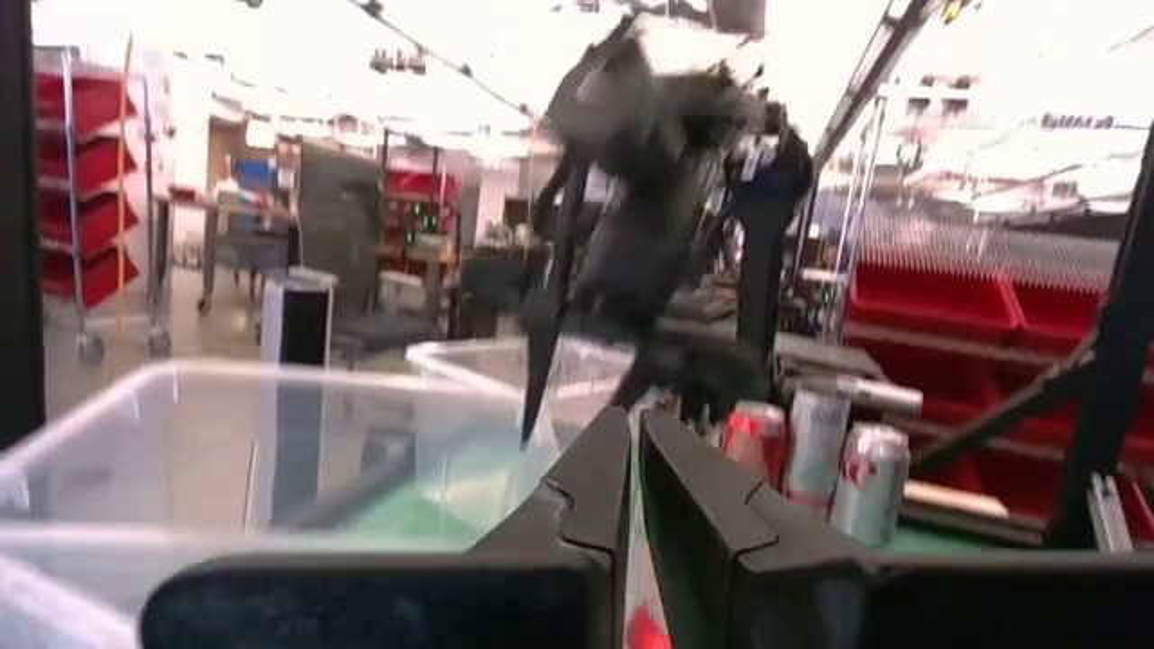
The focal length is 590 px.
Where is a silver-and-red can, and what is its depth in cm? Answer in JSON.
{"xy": [754, 431], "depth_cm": 62.6}
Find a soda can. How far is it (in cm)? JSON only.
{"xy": [875, 458], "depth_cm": 58.6}
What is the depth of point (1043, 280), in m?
2.222
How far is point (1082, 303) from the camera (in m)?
2.177
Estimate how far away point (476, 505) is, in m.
0.496
